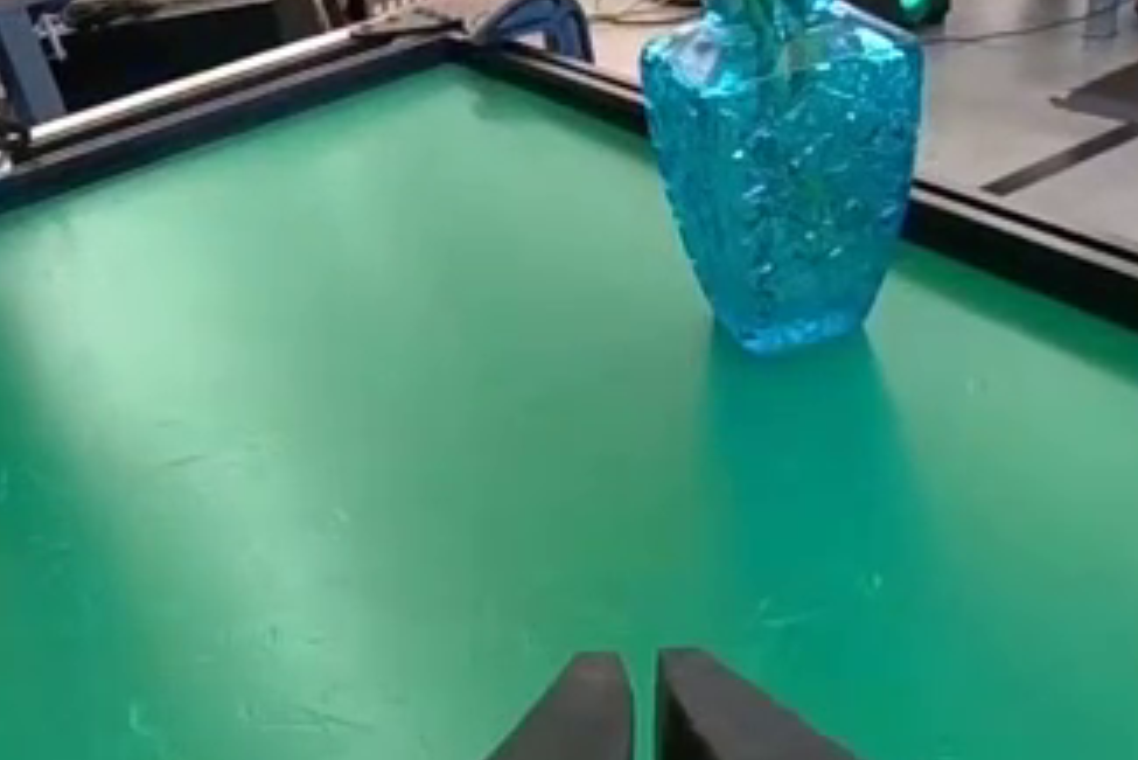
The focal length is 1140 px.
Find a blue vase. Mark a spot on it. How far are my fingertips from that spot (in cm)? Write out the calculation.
Where the fingertips would meet: pixel (625, 711), depth ≈ 10.9 cm
Blue vase: pixel (793, 159), depth ≈ 34.0 cm
Ahead = object depth − fingertip depth = 34.0 − 10.9 = 23.1 cm
Right of the fingertips ≈ 7.3 cm
Down from the fingertips ≈ -12.6 cm
Distance = √(ahead² + right² + down²) = √(23.1² + 7.3² + (-12.6)²) = 27.3 cm
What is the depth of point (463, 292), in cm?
46.4
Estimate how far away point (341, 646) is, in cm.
30.5
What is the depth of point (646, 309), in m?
0.43
